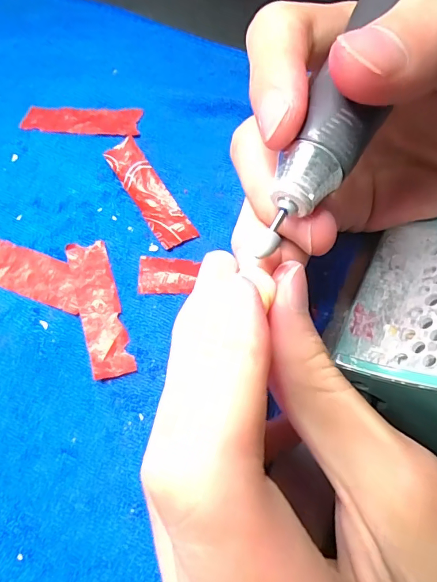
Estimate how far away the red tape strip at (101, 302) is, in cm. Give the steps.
Edges: (87, 246), (116, 378)
Real span ≈ 5.3 cm
Span in pixels = √((116 − 87)² + (378 − 246)²) = 135 px
Focal length ≈ 420 px
Depth = focal length × real span / span in pixels = 420 × 5.3 / 135 = 16.5 cm
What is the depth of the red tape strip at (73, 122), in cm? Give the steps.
Edges: (21, 121), (138, 122)
Real span ≈ 5.8 cm
Span in pixels = √((138 − 21)² + (122 − 121)²) = 117 px
Depth = focal length × real span / span in pixels = 420 × 5.8 / 117 = 20.8 cm
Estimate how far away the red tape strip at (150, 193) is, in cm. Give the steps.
Edges: (116, 146), (183, 243)
Real span ≈ 5.3 cm
Span in pixels = √((183 − 116)² + (243 − 146)²) = 118 px
Depth = focal length × real span / span in pixels = 420 × 5.3 / 118 = 18.9 cm
